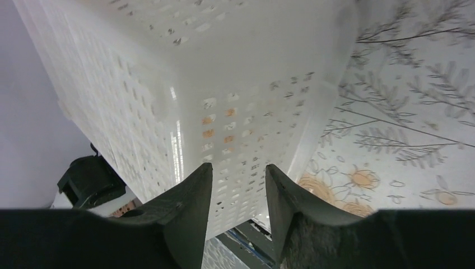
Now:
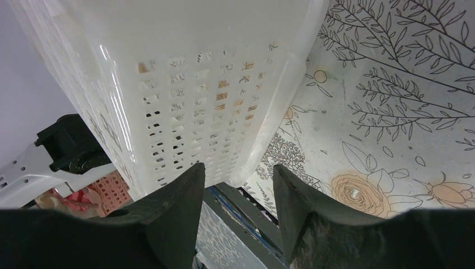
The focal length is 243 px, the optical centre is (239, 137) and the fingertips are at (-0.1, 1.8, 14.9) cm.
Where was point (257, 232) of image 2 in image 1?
[251, 245]
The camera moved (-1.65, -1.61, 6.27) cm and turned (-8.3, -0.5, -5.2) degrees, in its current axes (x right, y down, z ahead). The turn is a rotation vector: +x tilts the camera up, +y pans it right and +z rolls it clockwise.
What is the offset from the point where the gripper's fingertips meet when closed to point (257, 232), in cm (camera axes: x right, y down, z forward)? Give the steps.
Match in image 1: (251, 245)
Lens distortion: small
Without the rotation = (251, 245) rotated by (8.3, 0.5, 5.2) degrees = (245, 206)
Parallax in y = 206 - 232 = -26 px
Pixels from centre = 206 - 137 = 69 px
Depth = (focal length * move down - pixels from centre * move ahead) / parallax = (243 * (-1.61) - 69 * 6.27) / (-26) = (-391.23 - 432.63) / (-26) = -823.86 / (-26) = 31.7 cm
Right of the camera = (x - centre x) * depth / focal length = (257 - 239) * 31.7 / 243 = 2.3 cm
Down from the camera = (y - centre y) * depth / focal length = (232 - 137) * 31.7 / 243 = 12.4 cm
Offset = (right, down, depth) - fingertips = (2.3, 12.4, 31.7) - (-0.1, 1.8, 14.9) = (2.4, 10.6, 16.8) cm
If I closed now, would that point be between the fingertips? no
